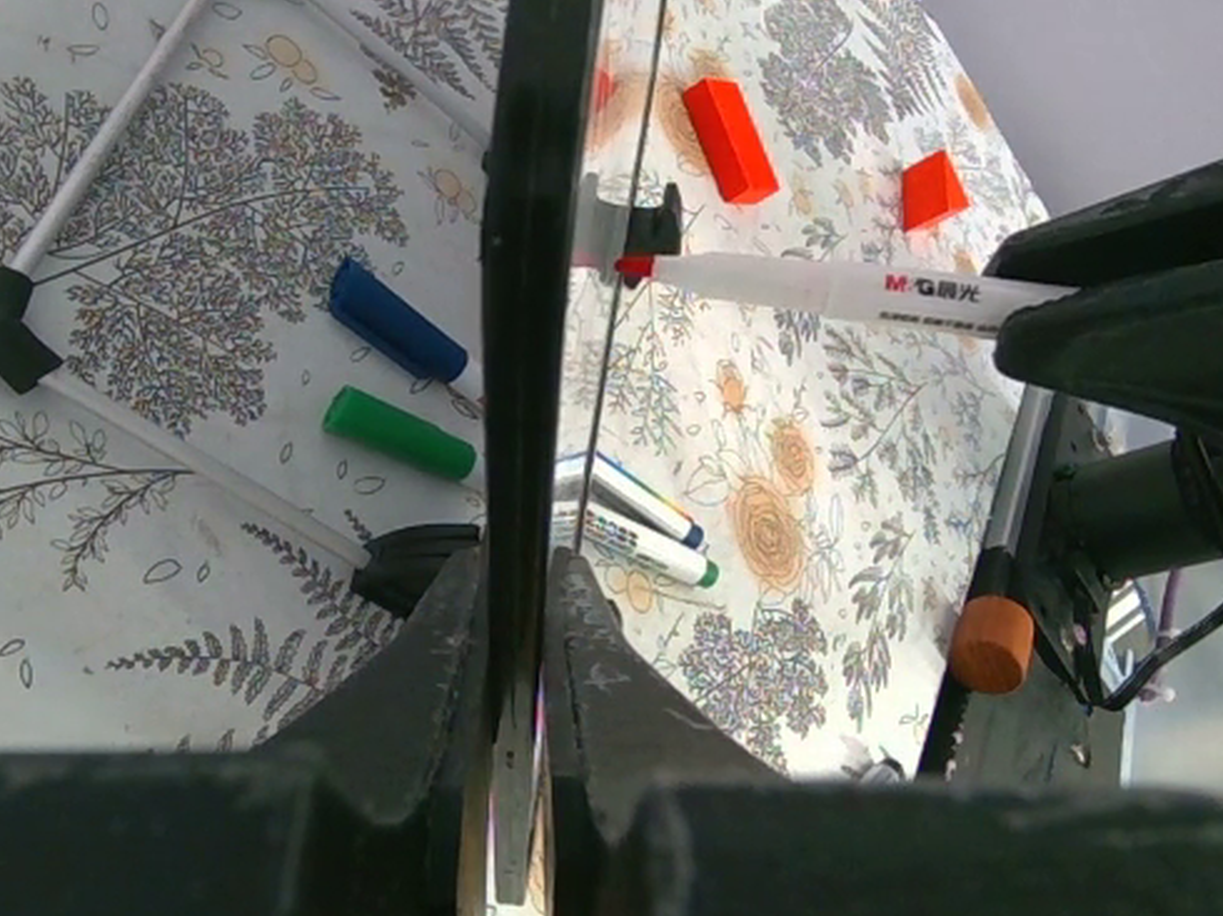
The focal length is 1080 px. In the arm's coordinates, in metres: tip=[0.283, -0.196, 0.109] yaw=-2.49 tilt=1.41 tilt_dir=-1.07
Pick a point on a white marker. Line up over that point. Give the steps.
White marker: pixel (615, 532)
Where the gripper would land: (192, 710)
Error right in the picture ≈ 0.116 m
Error up in the picture ≈ 0.068 m
Picture right, in the arm's axes = (cos(yaw), sin(yaw)) = (cos(-2.49), sin(-2.49)) = (-0.795, -0.606)
Picture up, in the arm's axes = (-sin(yaw), cos(yaw)) = (0.606, -0.795)
Move = error right × picture right + error up × picture up = 0.116 × (-0.795, -0.606) + 0.068 × (0.606, -0.795) = (-0.051, -0.124) m
Target = tip + move = (0.283, -0.196) + (-0.051, -0.124) = (0.232, -0.320) m
Distance to move = √((-0.051)² + (-0.124)²) = 0.134 m
Already lined up (within 0.02 m)? 0.134 ≥ 0.02, so no
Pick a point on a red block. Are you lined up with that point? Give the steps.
Red block: pixel (720, 108)
Where the gripper would land: (192, 710)
Error right in the picture ≈ 0.179 m
Error up in the picture ≈ 0.267 m
Picture right, in the arm's axes = (cos(yaw), sin(yaw)) = (cos(-2.49), sin(-2.49)) = (-0.795, -0.606)
Picture up, in the arm's axes = (-sin(yaw), cos(yaw)) = (0.606, -0.795)
Move = error right × picture right + error up × picture up = 0.179 × (-0.795, -0.606) + 0.267 × (0.606, -0.795) = (0.019, -0.321) m
Target = tip + move = (0.283, -0.196) + (0.019, -0.321) = (0.302, -0.517) m
Distance to move = √(0.019² + (-0.321)²) = 0.322 m
Lined up (within 0.02 m)? 0.322 ≥ 0.02, so no
